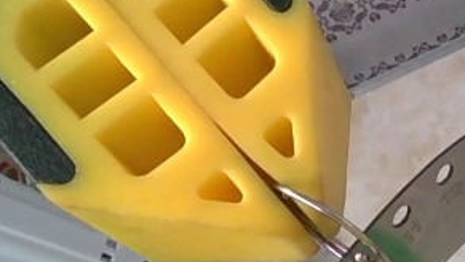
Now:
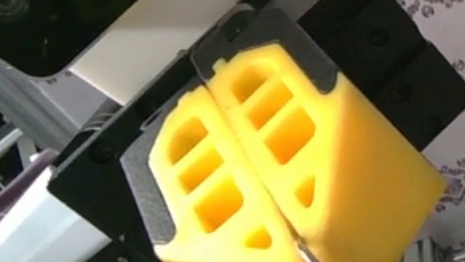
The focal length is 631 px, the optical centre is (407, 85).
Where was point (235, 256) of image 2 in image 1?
moved
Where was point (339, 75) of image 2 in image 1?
moved
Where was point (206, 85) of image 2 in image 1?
moved
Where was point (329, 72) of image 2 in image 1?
moved
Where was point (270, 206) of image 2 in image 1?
moved
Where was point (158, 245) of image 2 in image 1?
moved
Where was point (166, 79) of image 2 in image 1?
moved
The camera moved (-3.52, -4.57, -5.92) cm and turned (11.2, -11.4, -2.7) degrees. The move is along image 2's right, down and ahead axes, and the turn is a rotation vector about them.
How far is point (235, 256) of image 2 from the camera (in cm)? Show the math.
In image 1: it moved, so can't triangulate
Depth by eye ≈ 11.1 cm
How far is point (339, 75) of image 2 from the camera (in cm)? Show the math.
In image 1: it moved, so can't triangulate
Depth by eye ≈ 12.4 cm
